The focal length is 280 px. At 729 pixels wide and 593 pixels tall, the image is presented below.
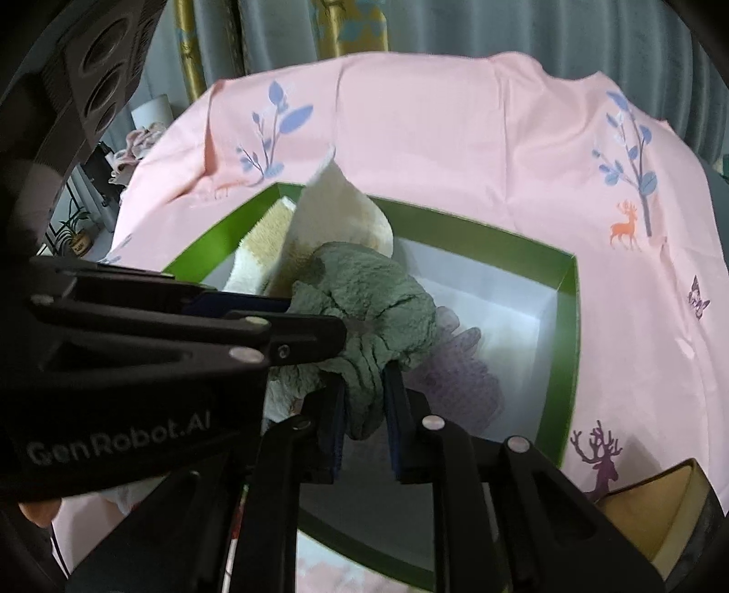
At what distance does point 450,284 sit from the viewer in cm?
22.8

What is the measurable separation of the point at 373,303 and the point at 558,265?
14.0 centimetres

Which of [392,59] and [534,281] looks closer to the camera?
[534,281]

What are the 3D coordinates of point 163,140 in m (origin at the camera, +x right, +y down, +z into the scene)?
(-0.427, -0.332, 0.400)

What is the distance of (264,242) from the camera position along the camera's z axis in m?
0.20

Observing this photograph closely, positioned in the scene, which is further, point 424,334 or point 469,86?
point 469,86

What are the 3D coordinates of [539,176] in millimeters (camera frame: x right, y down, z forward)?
(231, -163, 296)

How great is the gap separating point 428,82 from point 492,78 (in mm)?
96

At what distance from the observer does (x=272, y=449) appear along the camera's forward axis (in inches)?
2.37

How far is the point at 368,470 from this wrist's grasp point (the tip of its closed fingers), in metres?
0.07

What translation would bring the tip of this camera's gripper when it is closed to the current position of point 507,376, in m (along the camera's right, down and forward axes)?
(0.098, 0.018, 0.044)

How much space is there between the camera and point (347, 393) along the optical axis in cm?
9.9

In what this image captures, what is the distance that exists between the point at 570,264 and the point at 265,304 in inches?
7.39

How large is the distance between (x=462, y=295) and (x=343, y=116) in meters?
0.31

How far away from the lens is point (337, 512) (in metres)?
0.12

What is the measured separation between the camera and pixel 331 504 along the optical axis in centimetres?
12.7

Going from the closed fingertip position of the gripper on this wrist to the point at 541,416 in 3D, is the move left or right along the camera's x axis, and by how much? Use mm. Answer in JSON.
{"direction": "right", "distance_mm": 92}

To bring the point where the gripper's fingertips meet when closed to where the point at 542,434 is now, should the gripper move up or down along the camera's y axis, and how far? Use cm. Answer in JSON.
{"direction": "down", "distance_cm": 3.0}

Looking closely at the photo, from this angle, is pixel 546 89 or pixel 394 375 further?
pixel 546 89

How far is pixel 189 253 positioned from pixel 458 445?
223 mm

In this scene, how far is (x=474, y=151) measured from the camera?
12.47 inches

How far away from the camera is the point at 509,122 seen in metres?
0.29

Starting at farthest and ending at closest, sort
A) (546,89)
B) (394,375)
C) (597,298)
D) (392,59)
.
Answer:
(392,59)
(546,89)
(597,298)
(394,375)

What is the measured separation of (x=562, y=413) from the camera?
9.5 cm

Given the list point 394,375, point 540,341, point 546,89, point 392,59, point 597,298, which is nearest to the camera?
point 394,375

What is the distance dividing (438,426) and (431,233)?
0.16 metres

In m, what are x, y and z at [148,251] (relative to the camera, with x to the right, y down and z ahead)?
(-0.321, -0.069, 0.316)
